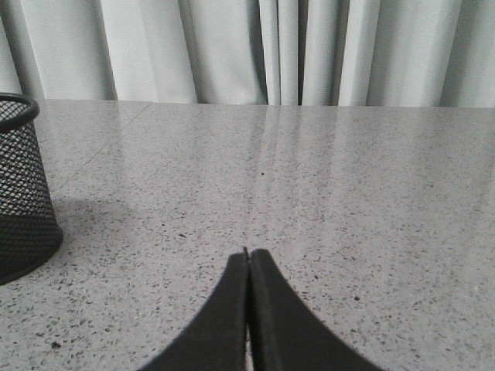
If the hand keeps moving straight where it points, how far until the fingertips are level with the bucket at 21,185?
113mm

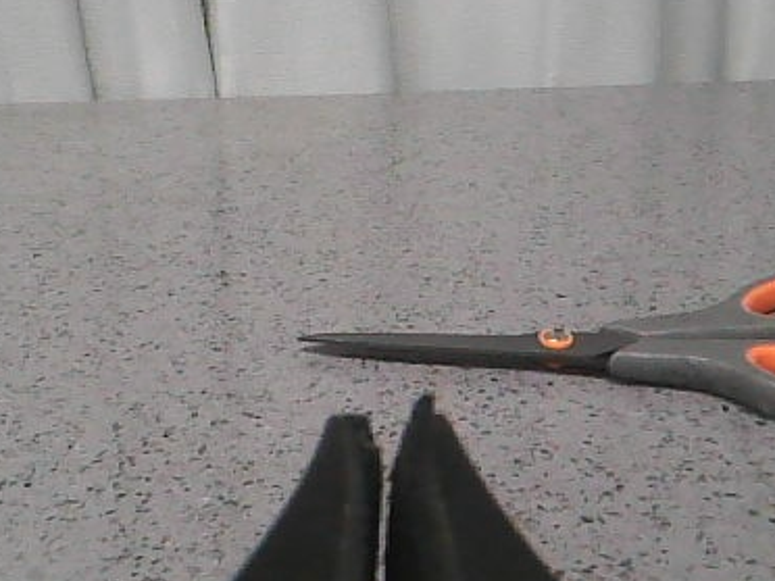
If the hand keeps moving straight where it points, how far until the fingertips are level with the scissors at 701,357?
169mm

